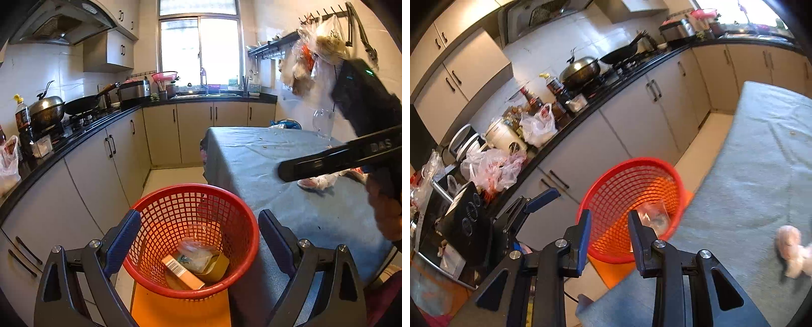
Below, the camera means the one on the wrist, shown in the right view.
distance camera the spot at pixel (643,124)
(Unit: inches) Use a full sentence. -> The z-distance from the camera to the spot at pixel (643,124) is 33.7 in.
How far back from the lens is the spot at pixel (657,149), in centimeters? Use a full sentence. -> The camera sees the spot at pixel (657,149) at a depth of 98.5 cm.
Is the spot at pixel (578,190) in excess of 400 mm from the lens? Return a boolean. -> True
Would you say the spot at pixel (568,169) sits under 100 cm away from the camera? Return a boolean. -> True
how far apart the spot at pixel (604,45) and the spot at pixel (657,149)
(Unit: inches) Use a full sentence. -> Measured point to point, the spot at pixel (604,45) and the spot at pixel (657,149) are 41.8 in apart.
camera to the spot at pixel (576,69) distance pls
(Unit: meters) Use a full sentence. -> From the viewpoint of this photo, the spot at pixel (576,69) is 0.753 m away.
